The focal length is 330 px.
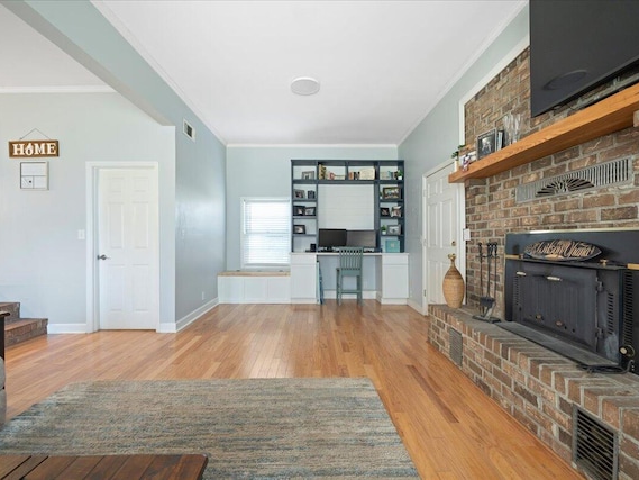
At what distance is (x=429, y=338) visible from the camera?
131 inches

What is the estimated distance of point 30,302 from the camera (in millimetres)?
3882

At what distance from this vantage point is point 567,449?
1.55 meters

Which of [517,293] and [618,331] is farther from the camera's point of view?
[517,293]

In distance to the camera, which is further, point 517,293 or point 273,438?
point 517,293

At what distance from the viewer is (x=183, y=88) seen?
383 cm

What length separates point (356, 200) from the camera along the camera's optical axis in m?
6.06

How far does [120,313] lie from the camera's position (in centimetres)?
402

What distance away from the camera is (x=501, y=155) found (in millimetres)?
2362

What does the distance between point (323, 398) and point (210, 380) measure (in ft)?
3.00

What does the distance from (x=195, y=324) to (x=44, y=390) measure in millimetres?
1968

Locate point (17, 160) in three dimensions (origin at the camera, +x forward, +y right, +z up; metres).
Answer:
(3.88, -3.61, 0.95)

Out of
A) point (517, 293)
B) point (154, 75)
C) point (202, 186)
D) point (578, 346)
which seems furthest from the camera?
point (202, 186)

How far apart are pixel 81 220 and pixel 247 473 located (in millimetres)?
3762

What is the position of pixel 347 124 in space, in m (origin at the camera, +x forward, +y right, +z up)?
(5.00, 0.43, 1.78)

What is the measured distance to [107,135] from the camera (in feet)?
12.9

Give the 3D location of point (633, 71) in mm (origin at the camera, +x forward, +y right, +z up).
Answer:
(1611, 1554, 833)

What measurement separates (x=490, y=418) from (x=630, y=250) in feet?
3.89

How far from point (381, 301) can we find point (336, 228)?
1.54 meters

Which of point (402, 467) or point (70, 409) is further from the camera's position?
point (70, 409)

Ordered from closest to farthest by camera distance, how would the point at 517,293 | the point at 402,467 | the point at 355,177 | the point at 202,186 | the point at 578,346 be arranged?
the point at 402,467 < the point at 578,346 < the point at 517,293 < the point at 202,186 < the point at 355,177

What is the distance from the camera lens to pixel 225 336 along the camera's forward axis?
12.0ft

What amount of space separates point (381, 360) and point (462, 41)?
2941 millimetres
